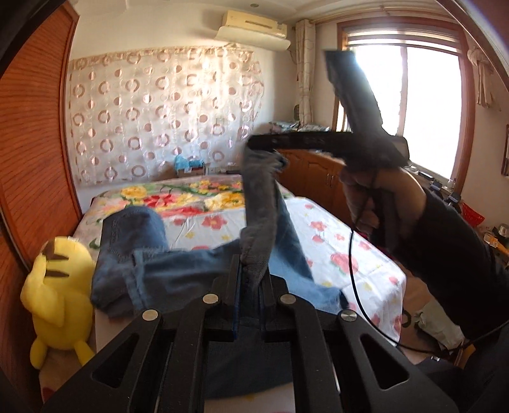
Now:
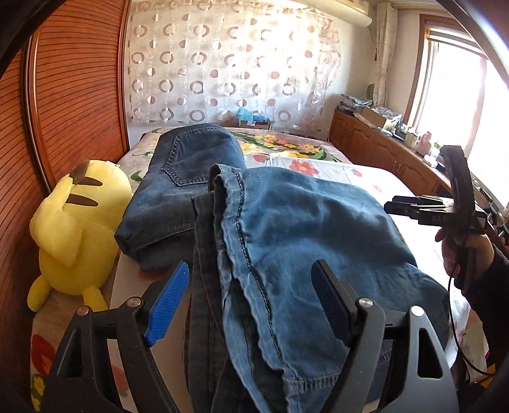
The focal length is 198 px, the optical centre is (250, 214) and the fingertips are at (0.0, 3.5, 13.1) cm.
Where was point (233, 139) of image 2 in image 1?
[152, 217]
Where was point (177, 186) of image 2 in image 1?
[119, 262]
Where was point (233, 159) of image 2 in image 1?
[152, 236]
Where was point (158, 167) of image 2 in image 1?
[106, 247]
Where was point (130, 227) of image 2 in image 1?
[96, 294]
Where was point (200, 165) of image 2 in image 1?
[132, 243]
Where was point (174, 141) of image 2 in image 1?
[112, 225]
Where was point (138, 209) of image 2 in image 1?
[98, 282]
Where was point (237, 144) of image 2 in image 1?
[156, 219]
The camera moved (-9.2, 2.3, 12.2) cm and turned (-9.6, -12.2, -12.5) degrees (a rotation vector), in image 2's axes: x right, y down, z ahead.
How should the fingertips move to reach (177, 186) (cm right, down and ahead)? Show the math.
Match in image 1: (119, 262)
Lens distortion: too large to triangulate
Estimated depth ≈ 22.9 cm
Right of the camera ≈ -9.0 cm
Down from the camera ≈ -3.4 cm
Offset = (right, down, depth) − fingertips = (-9.0, -3.4, 22.9) − (0.0, 3.5, 13.1) = (-9.0, -6.9, 9.8) cm
Is that point where the fingertips would close? no
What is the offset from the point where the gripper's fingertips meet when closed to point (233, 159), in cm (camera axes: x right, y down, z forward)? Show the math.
Match in image 1: (152, 236)
Lens distortion: too large to triangulate
Estimated depth ≈ 26.9 cm
Right of the camera = (x − centre x) × depth / focal length = (233 − 250) × 26.9 / 198 = -2.3 cm
Down from the camera = (y − centre y) × depth / focal length = (159 − 214) × 26.9 / 198 = -7.5 cm
Offset = (right, down, depth) − fingertips = (-2.3, -7.5, 26.9) − (0.0, 3.5, 13.1) = (-2.3, -11.0, 13.8) cm
Is that point where the fingertips would close? no
